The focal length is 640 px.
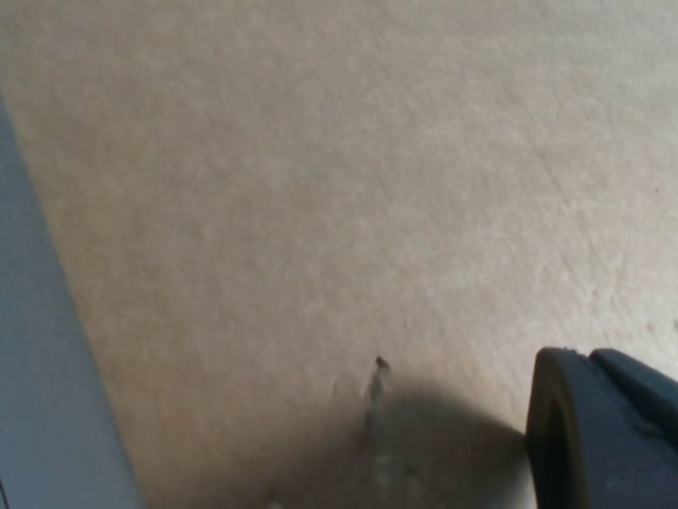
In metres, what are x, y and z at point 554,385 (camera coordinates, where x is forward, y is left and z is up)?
(0.104, -0.034, -0.020)

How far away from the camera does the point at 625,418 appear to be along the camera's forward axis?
90mm

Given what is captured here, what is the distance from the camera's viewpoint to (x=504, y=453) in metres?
0.124

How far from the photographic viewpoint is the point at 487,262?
0.142 meters

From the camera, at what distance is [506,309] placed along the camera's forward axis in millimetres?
138

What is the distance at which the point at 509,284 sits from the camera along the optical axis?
0.141 meters

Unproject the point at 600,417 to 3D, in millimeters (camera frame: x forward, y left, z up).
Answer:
(90, -36, -22)

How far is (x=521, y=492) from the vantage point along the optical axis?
0.122 meters

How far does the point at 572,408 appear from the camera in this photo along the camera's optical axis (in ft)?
0.305

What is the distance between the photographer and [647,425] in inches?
3.50

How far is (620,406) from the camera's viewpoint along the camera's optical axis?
0.094 metres
